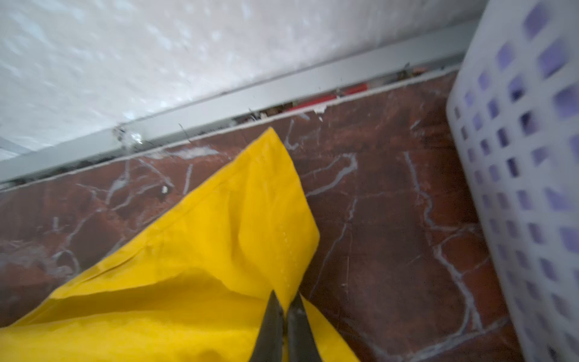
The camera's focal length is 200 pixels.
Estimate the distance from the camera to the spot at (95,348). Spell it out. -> thirteen centimetres
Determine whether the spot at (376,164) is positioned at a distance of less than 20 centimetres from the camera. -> yep
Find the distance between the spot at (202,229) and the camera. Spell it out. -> fourteen centimetres
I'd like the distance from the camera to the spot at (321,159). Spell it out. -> thirteen centimetres
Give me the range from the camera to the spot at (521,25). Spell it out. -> six centimetres
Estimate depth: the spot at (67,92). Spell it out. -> fifteen centimetres
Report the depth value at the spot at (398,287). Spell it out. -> twelve centimetres
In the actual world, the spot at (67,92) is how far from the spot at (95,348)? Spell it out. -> seventeen centimetres
